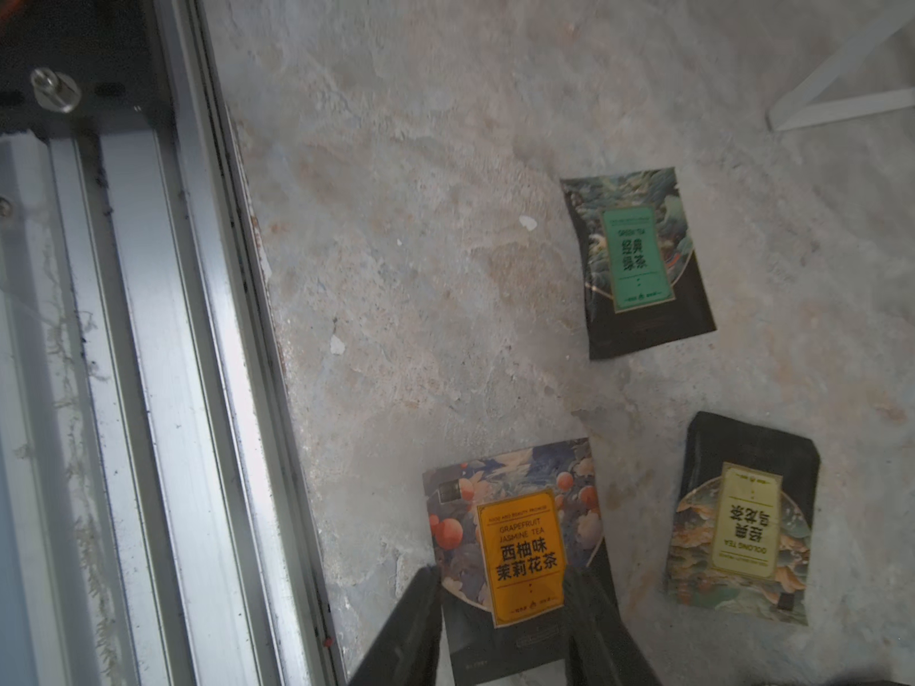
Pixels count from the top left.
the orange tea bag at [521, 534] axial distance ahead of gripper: 6cm
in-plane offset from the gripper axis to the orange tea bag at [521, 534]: 1cm to the right, then 6cm down
